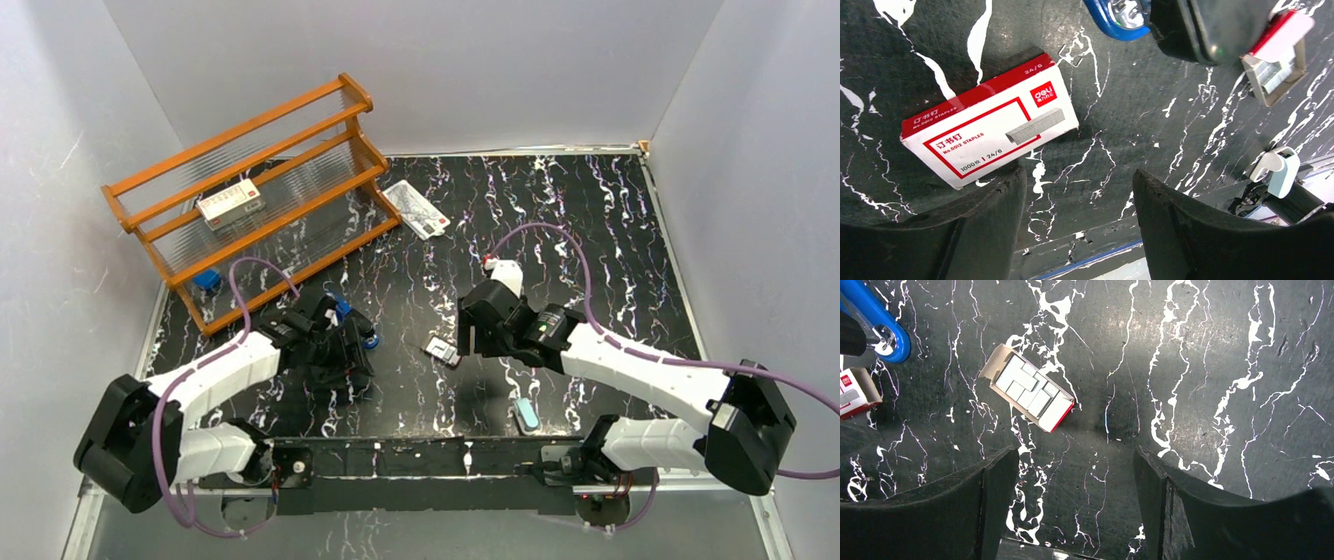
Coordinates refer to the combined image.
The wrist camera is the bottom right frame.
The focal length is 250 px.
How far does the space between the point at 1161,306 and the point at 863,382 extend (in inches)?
11.64

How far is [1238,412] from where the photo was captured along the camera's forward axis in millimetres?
208

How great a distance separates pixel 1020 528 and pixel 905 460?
0.492ft

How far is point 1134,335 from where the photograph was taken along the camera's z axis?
0.682ft

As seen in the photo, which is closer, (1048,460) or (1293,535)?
(1293,535)

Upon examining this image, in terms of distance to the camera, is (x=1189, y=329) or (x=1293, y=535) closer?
(x=1293, y=535)

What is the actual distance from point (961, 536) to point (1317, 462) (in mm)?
263

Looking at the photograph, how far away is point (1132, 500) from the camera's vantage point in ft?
0.799

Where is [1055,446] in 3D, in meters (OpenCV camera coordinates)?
(-0.031, 0.023, 0.244)

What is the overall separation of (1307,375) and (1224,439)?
0.077 meters

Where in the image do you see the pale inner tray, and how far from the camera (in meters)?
(1026, 393), 0.228 meters

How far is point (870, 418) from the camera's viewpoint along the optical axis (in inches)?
10.77

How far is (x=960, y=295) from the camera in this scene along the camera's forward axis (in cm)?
22.4

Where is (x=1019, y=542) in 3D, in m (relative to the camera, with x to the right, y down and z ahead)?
(-0.075, 0.134, 0.280)

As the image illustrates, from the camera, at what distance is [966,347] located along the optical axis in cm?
23.5

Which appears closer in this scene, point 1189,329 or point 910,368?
point 1189,329

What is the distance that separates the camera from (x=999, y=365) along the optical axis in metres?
0.220

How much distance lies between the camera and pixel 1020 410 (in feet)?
0.748
